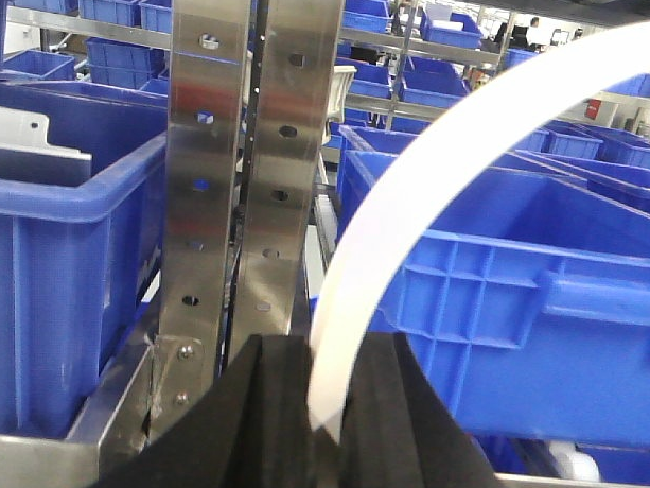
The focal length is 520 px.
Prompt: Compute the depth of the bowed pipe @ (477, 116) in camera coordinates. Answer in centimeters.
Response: ~9.6 centimeters.

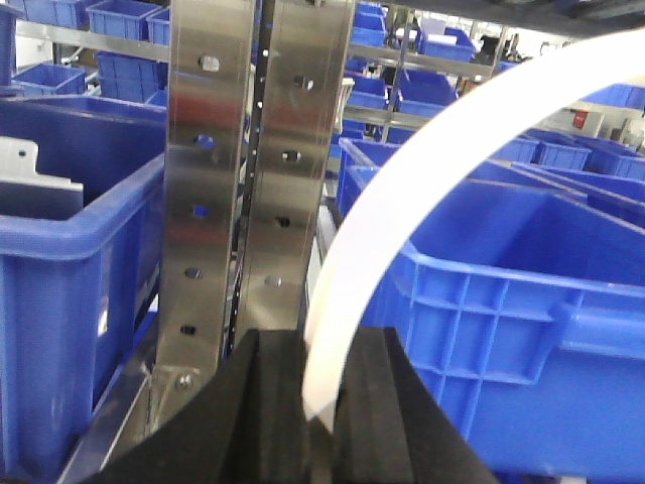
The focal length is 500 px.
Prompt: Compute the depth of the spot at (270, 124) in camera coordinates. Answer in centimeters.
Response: ~32.0 centimeters.

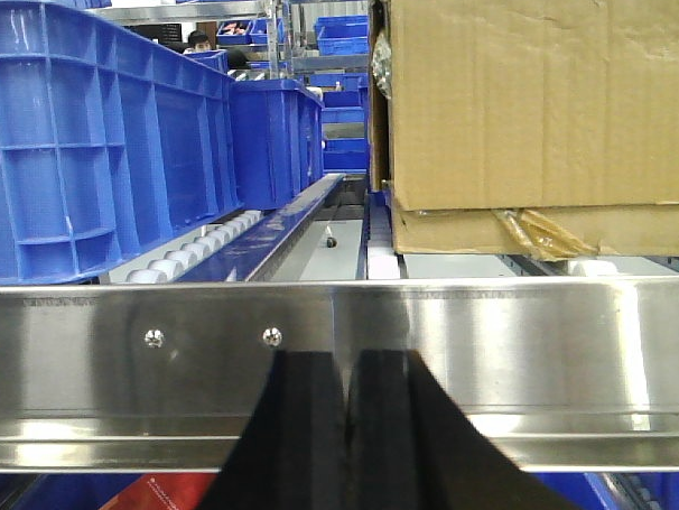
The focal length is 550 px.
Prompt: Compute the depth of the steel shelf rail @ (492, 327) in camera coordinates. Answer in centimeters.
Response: ~26.2 centimeters.

